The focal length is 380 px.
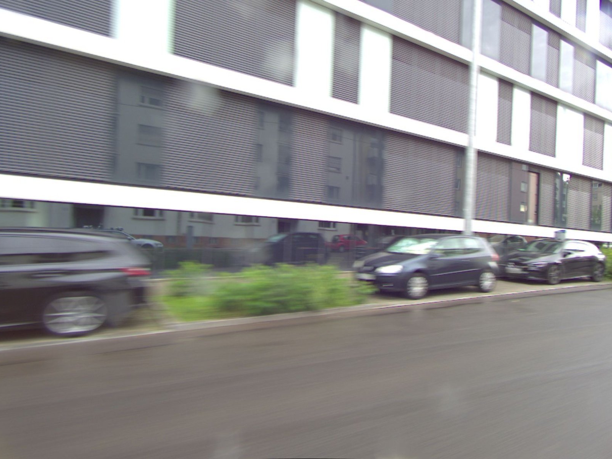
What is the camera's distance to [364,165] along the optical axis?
46.5 feet

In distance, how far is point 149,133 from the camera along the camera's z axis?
10.5 meters

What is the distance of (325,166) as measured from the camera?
43.8 feet

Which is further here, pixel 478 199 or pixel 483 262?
pixel 478 199

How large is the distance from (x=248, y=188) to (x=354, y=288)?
5.16 metres

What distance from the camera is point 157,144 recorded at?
416 inches

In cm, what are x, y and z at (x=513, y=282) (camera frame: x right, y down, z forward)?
(646, 159, 1164)

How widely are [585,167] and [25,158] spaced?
2650cm

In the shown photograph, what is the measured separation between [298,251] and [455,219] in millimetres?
7786

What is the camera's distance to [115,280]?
218 inches

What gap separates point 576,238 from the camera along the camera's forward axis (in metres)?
22.0

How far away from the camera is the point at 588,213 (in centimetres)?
2277

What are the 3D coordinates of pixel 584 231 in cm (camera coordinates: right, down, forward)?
(1635, 11, 2188)

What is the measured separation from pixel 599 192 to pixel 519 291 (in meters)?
19.2

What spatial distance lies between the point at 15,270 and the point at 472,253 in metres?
9.53

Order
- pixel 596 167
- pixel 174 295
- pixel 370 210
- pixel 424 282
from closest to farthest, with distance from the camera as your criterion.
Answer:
pixel 174 295 < pixel 424 282 < pixel 370 210 < pixel 596 167

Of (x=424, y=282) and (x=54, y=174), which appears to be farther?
(x=54, y=174)

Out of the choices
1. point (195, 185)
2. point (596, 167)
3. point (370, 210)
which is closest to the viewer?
point (195, 185)

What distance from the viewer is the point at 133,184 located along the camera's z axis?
33.7 feet

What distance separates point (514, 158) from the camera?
18816 mm

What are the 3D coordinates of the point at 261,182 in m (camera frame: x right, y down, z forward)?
(-1.41, -1.46, 12.11)

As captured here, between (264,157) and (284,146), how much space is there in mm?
831

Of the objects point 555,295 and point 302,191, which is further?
point 302,191
